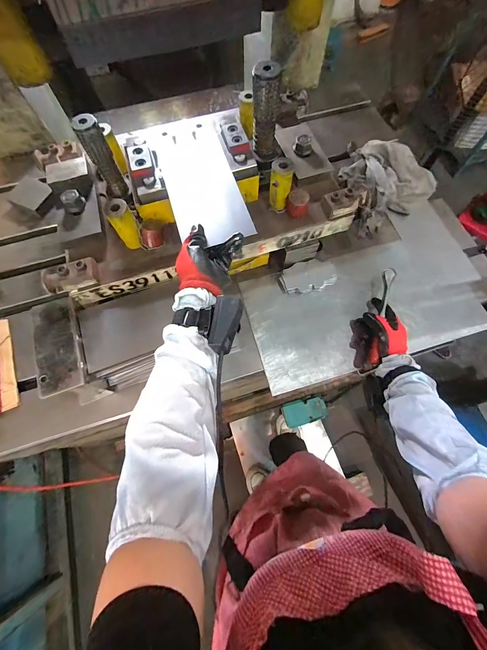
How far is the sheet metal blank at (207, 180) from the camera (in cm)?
52.5
